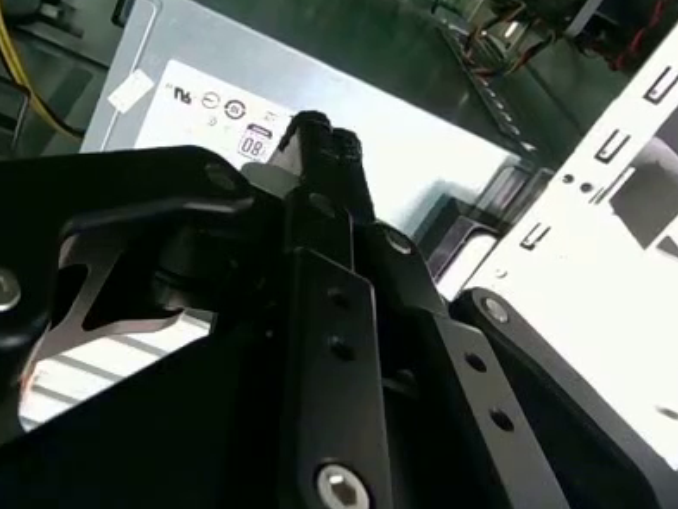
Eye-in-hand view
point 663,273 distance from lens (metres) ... 0.47
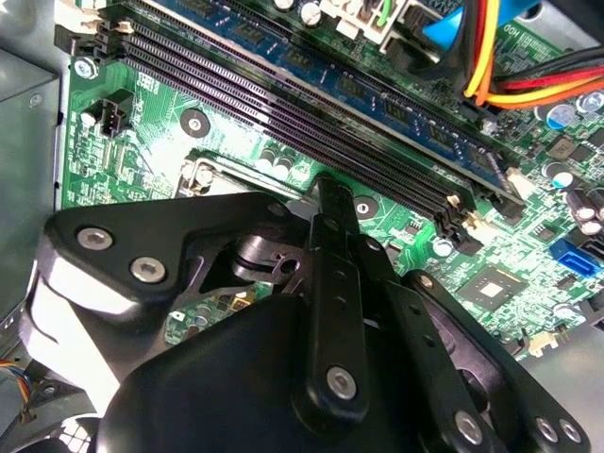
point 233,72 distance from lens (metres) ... 0.13
